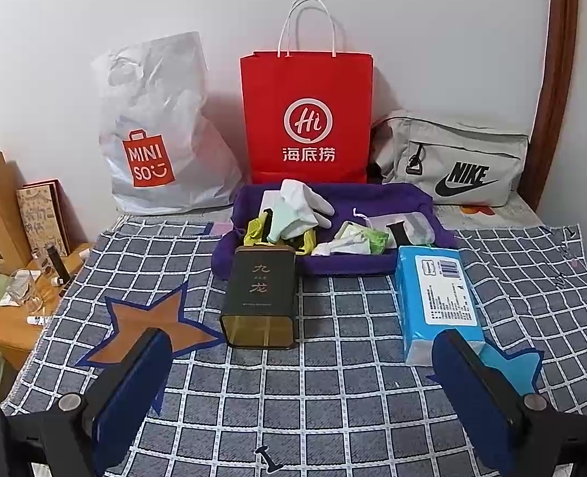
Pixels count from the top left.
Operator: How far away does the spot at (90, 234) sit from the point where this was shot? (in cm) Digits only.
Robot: 84.2
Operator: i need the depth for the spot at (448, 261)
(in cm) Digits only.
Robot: 40.9
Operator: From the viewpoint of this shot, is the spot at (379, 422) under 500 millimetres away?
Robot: yes
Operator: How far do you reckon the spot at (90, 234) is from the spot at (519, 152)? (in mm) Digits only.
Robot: 1125
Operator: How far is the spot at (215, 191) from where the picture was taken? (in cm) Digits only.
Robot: 59.7
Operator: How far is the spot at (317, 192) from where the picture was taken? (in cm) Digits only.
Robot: 62.3
